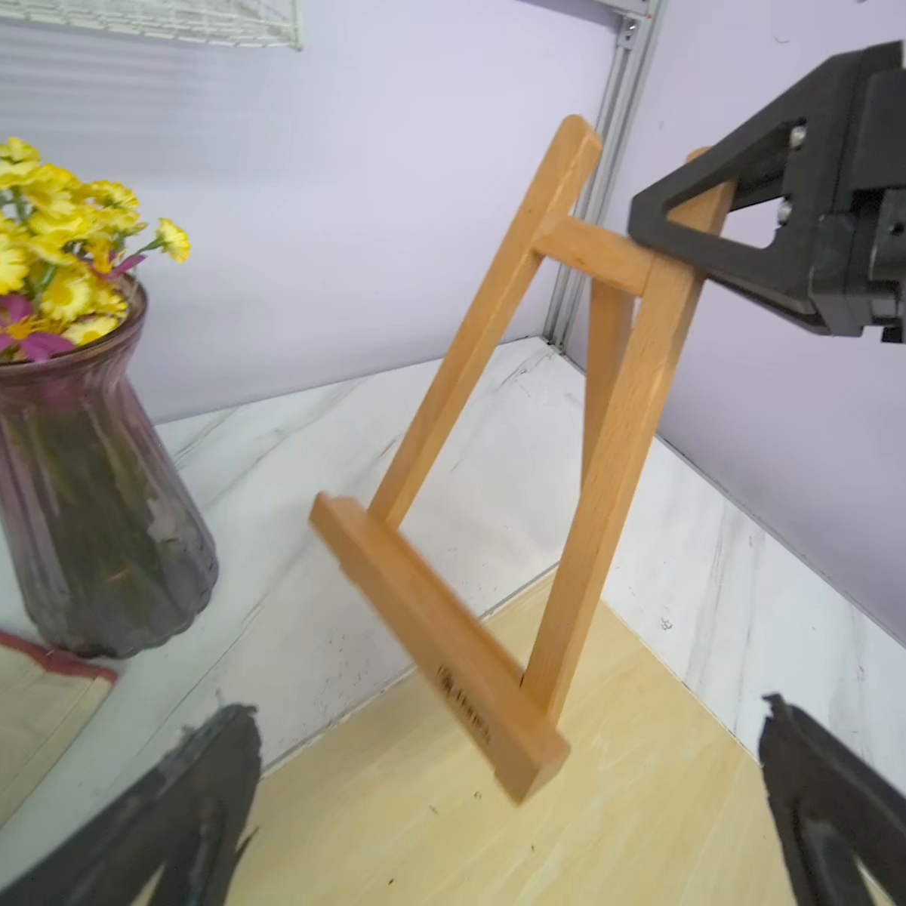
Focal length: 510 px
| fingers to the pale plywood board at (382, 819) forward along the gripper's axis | 0.112 m |
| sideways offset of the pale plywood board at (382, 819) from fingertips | left: 0.081 m |
